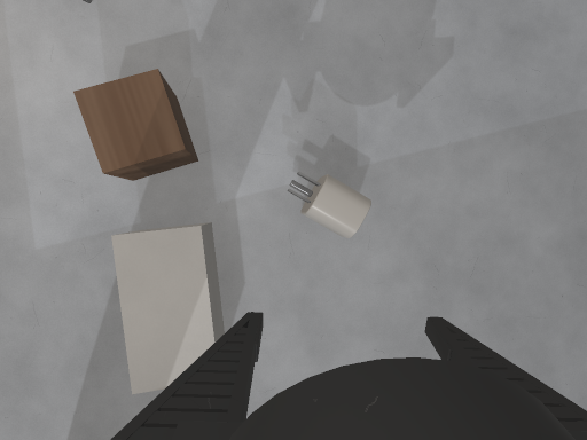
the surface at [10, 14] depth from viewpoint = 21.2 cm
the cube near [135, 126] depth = 18.0 cm
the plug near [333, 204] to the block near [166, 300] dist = 11.1 cm
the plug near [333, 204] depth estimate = 20.3 cm
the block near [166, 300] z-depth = 18.2 cm
